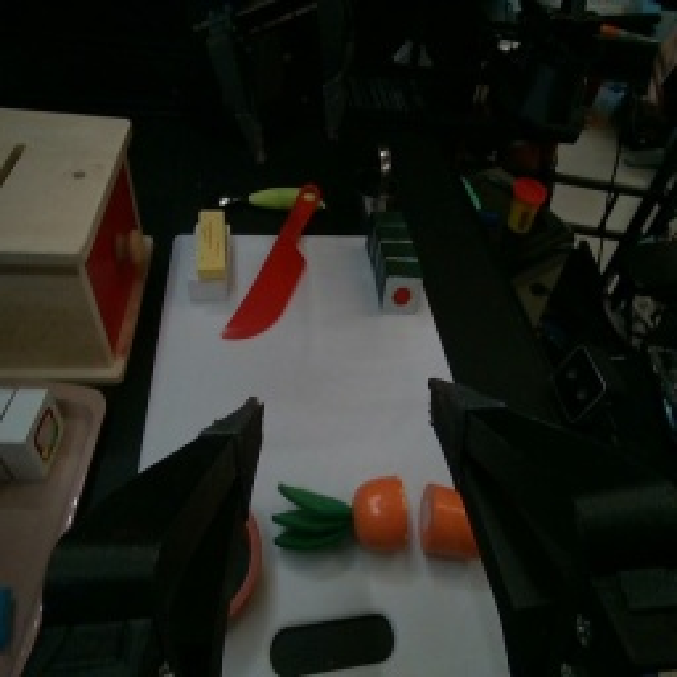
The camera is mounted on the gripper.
Query: How far from the surface at (125, 360) is the surface at (466, 604) in centimeters? Just the number.
Result: 30.8
Query: Measure the straight-line distance from the white board at (318, 400) to the surface at (170, 334). (in centimeters) Just the number.
Result: 14.7
Query: Length of the straight line joining the surface at (400, 495) and the surface at (601, 165) in centimeters? Just the number.
Result: 262.5
